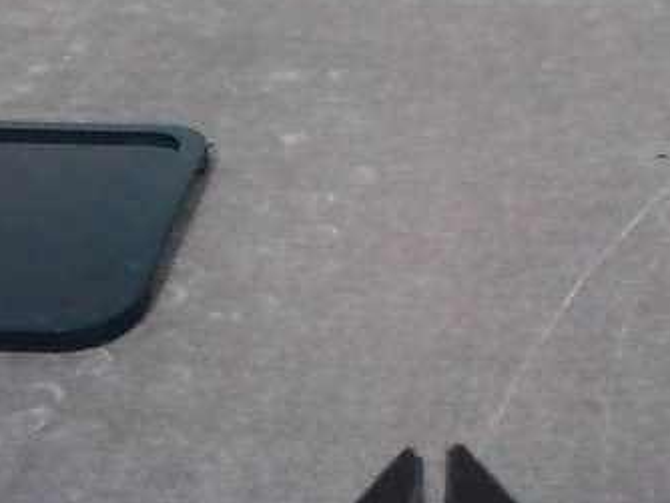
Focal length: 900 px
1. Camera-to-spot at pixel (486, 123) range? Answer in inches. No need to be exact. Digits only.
19
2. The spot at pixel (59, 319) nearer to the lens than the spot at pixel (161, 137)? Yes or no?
yes
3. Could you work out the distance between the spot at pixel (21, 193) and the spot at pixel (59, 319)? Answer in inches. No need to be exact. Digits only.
4
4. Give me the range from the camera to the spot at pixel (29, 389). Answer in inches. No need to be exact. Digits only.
12
